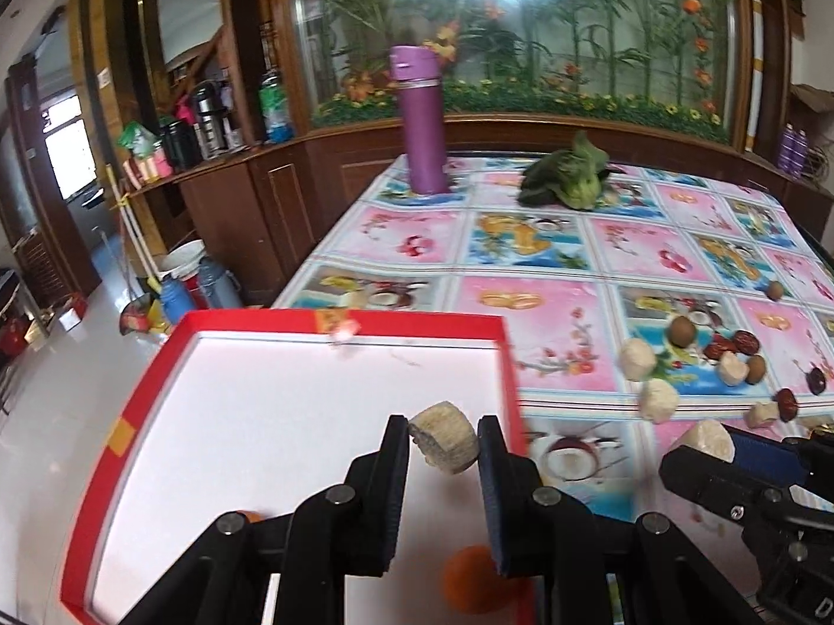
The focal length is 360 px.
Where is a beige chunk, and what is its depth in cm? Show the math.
Pixel: (442, 433)
Edge pixels: (428, 408), (464, 470)
Apparent span = sqrt((464 - 428)**2 + (470 - 408)**2) = 72 px
True span ~ 2.4 cm
Depth = focal length * true span / apparent span = 360 * 2.4 / 72 = 12.0 cm
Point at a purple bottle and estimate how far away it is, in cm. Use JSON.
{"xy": [416, 71], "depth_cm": 37.8}
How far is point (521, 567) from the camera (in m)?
0.065
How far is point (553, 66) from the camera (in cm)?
100.9
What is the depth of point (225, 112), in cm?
123.5
